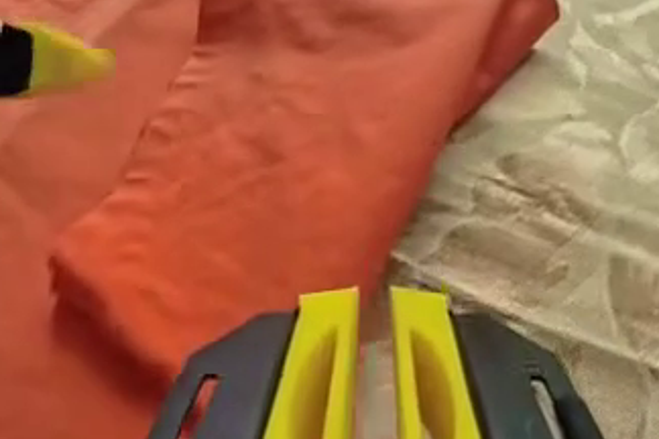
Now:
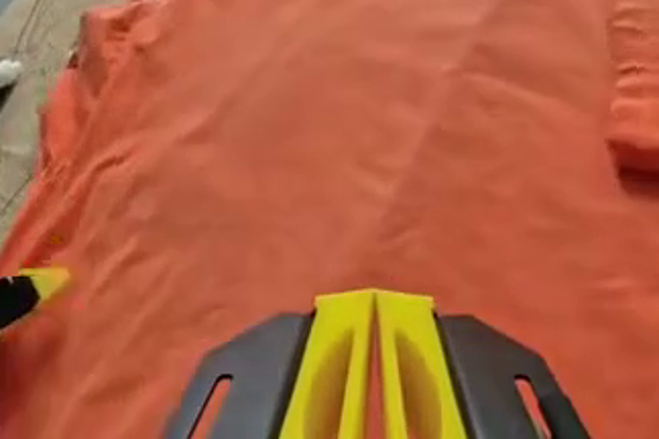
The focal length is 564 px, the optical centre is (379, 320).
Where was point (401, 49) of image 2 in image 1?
out of view
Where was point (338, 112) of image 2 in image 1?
out of view
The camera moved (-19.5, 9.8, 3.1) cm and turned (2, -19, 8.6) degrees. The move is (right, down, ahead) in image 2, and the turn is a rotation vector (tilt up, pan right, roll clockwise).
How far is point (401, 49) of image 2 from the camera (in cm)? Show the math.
In image 1: out of view, so can't triangulate
Estimated depth ≈ 37.3 cm
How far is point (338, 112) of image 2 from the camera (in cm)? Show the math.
In image 1: out of view, so can't triangulate
Estimated depth ≈ 36.9 cm
